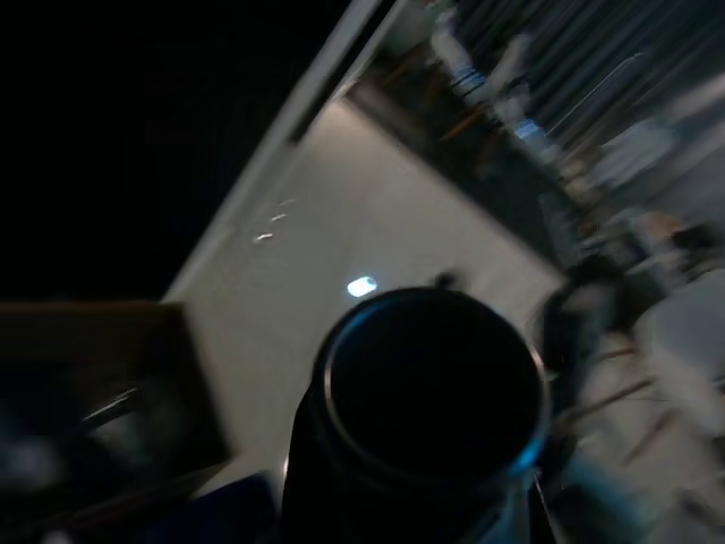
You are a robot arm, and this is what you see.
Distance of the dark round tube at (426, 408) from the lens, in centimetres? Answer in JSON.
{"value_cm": 9.3}

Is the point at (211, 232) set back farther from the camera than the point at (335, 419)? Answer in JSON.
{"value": true}

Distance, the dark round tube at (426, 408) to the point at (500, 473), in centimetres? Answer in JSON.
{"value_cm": 2.0}

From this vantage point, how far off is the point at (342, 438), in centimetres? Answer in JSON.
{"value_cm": 7.7}

